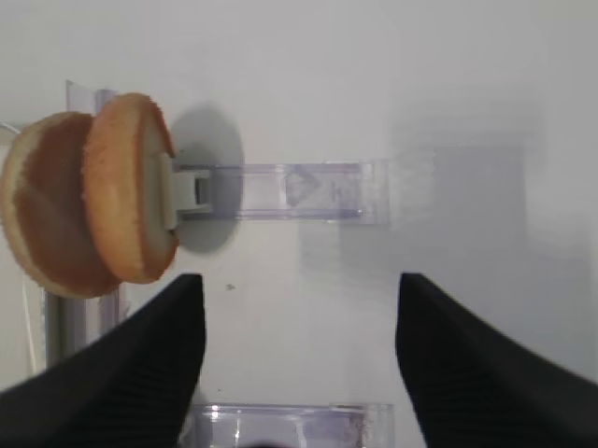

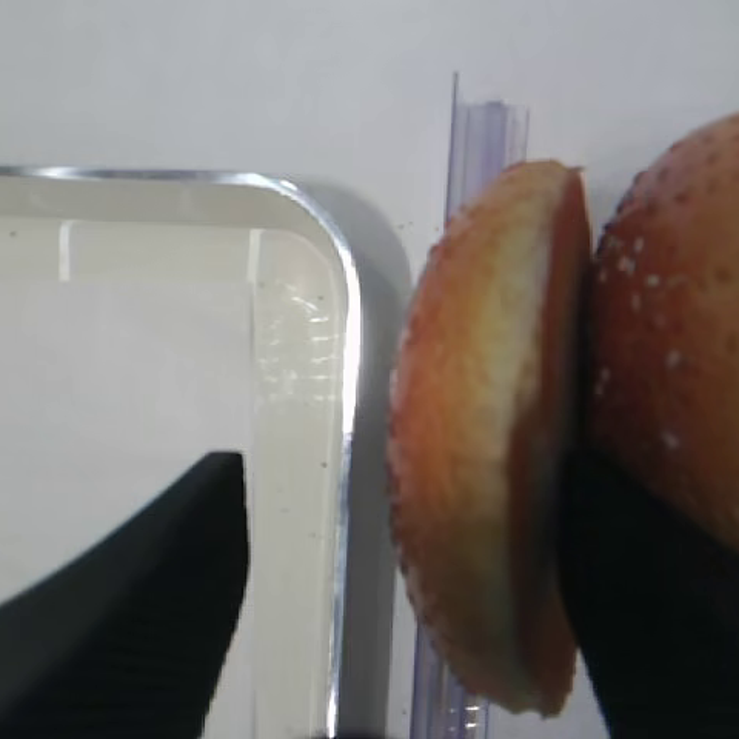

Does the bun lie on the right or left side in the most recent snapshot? right
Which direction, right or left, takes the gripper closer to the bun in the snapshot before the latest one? left
